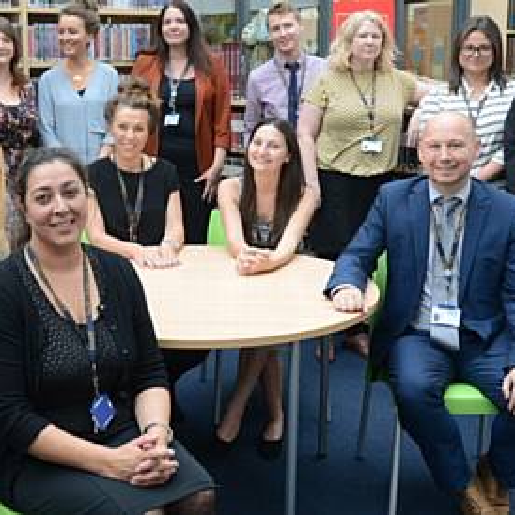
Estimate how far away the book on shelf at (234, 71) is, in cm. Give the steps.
Edges: (223, 43), (242, 97)
Physical size ≈ 34.5 cm
Apparent size = √((242 − 223)² + (97 − 43)²) = 57 px
Focal length ≈ 950 px
Distance = focal length × physical size ÷ apparent size = 950 × 34.5 ÷ 57 = 575.0 cm
